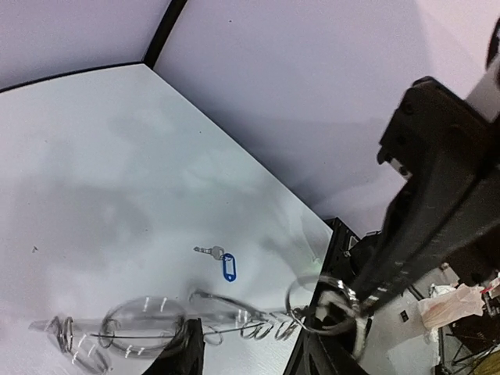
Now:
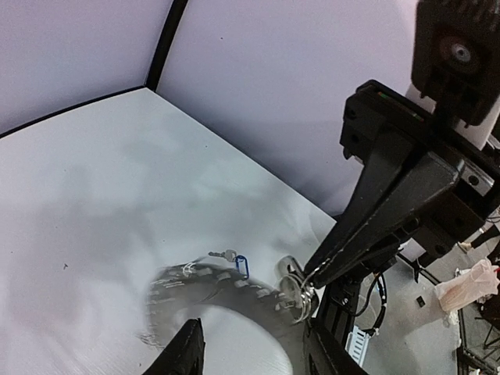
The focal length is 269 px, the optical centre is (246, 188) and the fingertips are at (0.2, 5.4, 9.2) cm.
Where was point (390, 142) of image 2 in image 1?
[461, 144]
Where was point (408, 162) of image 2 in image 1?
[480, 171]
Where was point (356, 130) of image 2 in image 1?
[409, 129]
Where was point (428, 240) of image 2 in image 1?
[465, 266]
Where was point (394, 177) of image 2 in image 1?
[466, 187]
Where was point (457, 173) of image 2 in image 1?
out of view
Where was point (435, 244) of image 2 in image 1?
[472, 271]
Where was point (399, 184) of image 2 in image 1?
[470, 197]
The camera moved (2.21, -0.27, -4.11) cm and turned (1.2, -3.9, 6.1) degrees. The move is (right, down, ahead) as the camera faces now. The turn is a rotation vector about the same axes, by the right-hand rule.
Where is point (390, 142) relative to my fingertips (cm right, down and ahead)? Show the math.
Same point in image 1: (461, 144)
Lens distortion: too large to triangulate
Estimated depth: about 10.9 cm
Right of the camera: about 6.5 cm
Down from the camera: about -2.1 cm
Offset = (right, down, depth) - fingertips = (6.5, -2.1, 10.9) - (0.2, 5.4, 9.2) = (6.3, -7.5, 1.7) cm
Between the fingers? no
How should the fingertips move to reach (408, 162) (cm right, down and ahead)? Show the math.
Same point in image 1: (480, 171)
Lens distortion: too large to triangulate
Estimated depth: about 10.5 cm
Right of the camera: about 7.2 cm
Down from the camera: about -1.2 cm
Offset = (right, down, depth) - fingertips = (7.2, -1.2, 10.5) - (0.2, 5.4, 9.2) = (7.0, -6.6, 1.3) cm
Between the fingers? no
